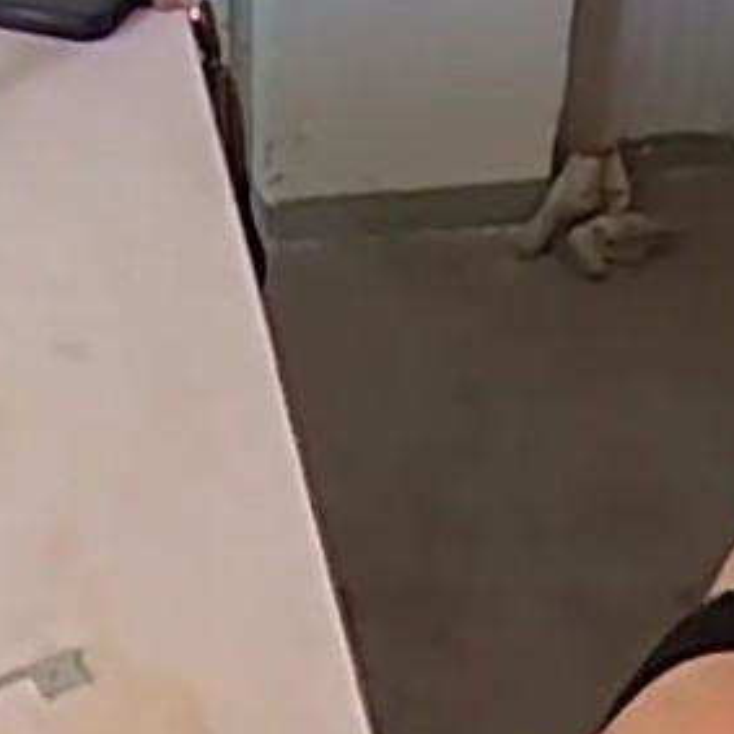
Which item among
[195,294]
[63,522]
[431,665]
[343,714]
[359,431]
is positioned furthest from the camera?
[359,431]

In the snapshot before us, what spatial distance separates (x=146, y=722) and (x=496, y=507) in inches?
44.15

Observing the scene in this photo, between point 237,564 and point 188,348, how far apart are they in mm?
97

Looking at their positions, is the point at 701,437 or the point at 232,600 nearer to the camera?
the point at 232,600

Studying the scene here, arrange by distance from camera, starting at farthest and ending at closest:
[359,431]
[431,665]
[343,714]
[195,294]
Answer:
[359,431] > [431,665] > [195,294] > [343,714]

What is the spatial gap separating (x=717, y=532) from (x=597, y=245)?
365 mm

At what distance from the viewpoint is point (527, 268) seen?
1.750 m

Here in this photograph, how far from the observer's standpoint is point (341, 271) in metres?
1.742

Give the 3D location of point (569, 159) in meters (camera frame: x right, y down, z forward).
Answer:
(0.204, -0.210, 1.795)

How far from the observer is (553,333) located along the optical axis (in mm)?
1686

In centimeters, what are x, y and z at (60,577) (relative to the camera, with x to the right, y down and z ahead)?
(-7.6, 5.2, 44.0)

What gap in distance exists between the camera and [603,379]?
164.7 centimetres

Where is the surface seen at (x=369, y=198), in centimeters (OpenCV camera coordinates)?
(0.2, -16.9, 177.0)

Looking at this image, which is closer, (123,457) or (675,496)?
(123,457)

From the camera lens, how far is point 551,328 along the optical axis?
1.692m

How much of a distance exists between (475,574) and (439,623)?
0.054 meters

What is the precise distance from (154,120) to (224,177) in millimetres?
40

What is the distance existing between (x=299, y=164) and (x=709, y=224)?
0.419m

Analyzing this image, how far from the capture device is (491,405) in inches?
63.11

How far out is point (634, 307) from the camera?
1.729 metres

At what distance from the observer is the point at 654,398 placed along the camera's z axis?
162.8cm

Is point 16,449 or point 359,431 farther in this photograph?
point 359,431

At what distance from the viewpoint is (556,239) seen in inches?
69.24
